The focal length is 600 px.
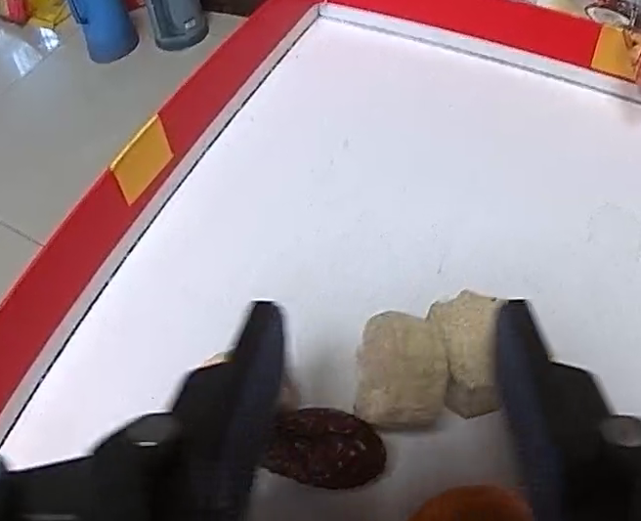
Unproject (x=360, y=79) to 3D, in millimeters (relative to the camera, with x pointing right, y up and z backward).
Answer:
(15, 71, -228)

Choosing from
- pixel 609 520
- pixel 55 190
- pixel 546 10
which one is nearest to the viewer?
pixel 609 520

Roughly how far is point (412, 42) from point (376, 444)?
0.172m

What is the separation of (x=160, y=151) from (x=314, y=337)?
7.6 centimetres

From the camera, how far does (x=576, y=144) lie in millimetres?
203

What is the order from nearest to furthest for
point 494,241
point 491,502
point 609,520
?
point 609,520
point 491,502
point 494,241

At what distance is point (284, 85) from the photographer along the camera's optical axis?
0.743 ft

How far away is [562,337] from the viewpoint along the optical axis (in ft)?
0.526

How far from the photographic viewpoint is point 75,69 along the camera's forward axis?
1.563m

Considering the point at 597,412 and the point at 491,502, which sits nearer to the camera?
the point at 597,412

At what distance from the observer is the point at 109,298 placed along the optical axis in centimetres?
17.5

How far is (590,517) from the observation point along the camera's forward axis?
66mm

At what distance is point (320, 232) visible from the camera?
187mm

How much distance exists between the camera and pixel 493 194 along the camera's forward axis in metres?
0.193

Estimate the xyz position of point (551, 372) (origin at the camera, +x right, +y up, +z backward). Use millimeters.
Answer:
(37, -19, -93)

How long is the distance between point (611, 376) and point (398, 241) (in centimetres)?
7.6

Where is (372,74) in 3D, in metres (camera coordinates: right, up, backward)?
(0.020, 0.073, -0.229)

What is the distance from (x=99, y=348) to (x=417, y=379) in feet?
0.302

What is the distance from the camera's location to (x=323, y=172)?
20.1 centimetres

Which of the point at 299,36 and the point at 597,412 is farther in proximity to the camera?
the point at 299,36

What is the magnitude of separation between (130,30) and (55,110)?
0.311 metres

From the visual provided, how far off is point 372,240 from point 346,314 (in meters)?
0.027

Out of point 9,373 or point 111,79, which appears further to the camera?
point 111,79
